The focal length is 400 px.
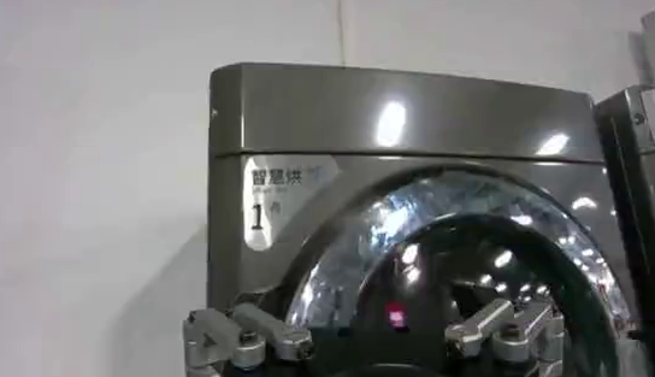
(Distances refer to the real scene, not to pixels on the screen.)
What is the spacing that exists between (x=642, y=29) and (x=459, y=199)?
2.340 metres

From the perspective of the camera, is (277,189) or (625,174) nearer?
(277,189)

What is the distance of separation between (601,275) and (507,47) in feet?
4.999

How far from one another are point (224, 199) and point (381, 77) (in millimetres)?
283

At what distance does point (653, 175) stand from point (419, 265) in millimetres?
483

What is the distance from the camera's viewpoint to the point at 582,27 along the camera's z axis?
1.967m

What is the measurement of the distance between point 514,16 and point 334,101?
1.747 metres

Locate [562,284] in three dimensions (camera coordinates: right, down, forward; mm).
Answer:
(363, 148, 584)

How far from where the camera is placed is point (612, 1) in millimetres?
2077

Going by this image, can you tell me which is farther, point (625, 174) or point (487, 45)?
point (487, 45)

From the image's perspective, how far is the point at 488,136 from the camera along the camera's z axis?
59.9 cm

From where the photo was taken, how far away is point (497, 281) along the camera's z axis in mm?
600

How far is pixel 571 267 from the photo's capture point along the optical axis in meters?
0.570

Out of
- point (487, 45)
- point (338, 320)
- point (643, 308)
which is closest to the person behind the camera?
point (338, 320)

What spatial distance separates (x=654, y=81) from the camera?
77.20 inches

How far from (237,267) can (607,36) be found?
7.701 feet

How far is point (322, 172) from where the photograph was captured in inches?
20.83

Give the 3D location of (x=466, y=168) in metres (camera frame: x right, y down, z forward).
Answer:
(0.201, -0.029, 0.564)

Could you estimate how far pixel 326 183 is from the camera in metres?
0.527

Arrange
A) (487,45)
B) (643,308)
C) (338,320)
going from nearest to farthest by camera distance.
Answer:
(338,320) < (643,308) < (487,45)

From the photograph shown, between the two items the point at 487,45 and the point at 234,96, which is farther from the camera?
the point at 487,45

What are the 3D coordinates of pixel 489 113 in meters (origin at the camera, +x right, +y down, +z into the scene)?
(0.254, -0.117, 0.611)

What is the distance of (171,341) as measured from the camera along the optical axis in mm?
1145
